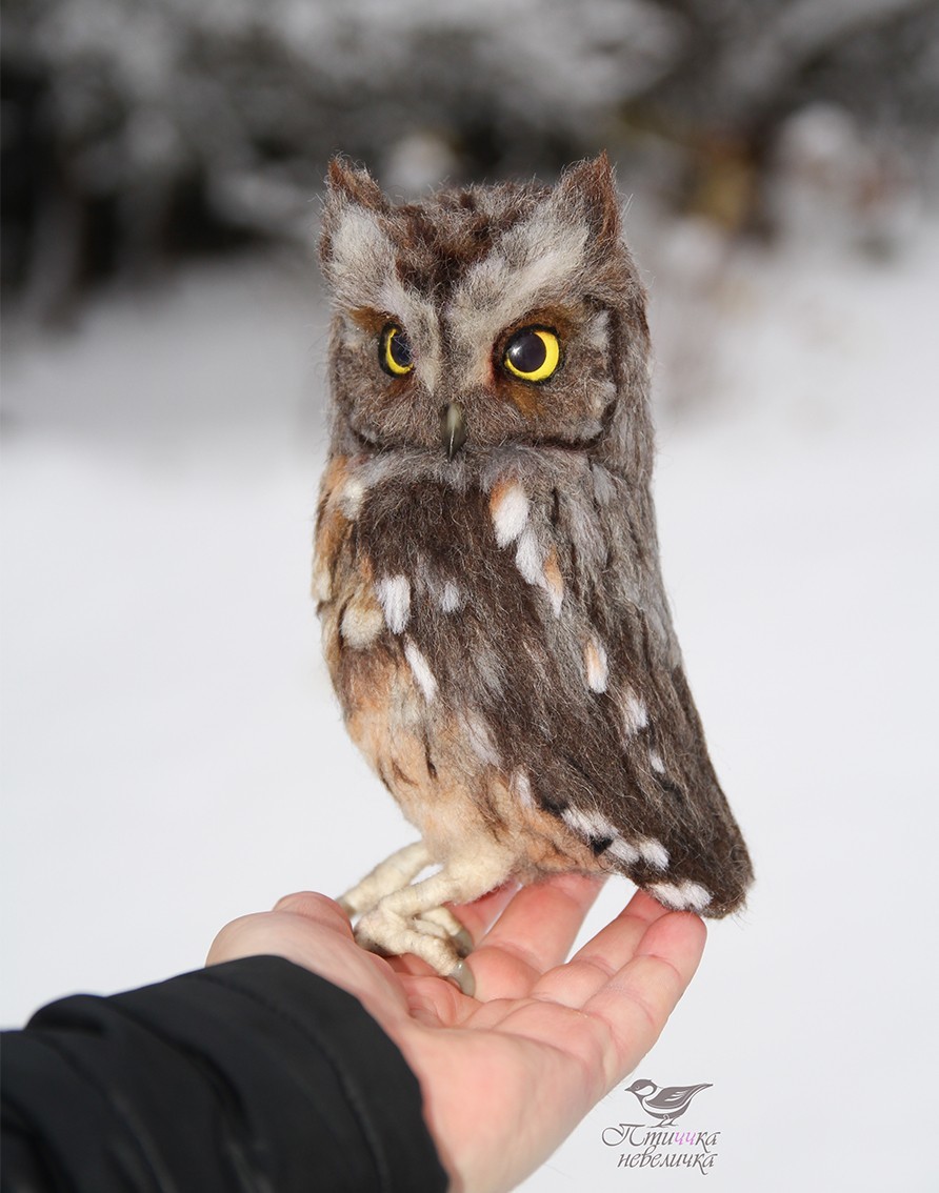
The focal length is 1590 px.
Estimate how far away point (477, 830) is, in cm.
39.6
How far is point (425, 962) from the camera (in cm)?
41.1
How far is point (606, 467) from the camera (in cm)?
38.2
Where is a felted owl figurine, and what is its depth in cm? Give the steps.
Pixel: (505, 561)
Edges: (457, 191), (470, 985)
Size in pixels = √((470 - 457)² + (985 - 191)²) = 794 px
True size ≈ 19.0 cm
Distance = focal length · true size / size in pixels = 1590 · 19.0 / 794 = 38.0 cm
